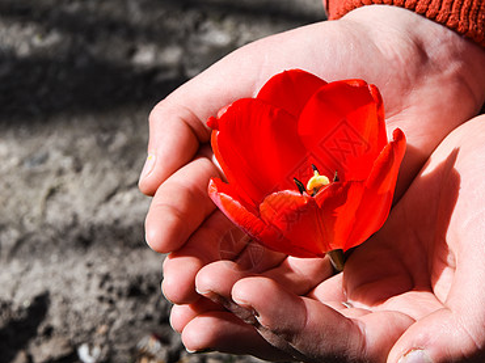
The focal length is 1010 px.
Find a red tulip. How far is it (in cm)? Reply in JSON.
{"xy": [308, 156], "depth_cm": 41.1}
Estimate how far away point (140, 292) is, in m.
0.541
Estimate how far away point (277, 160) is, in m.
0.405
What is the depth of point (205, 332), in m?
0.376
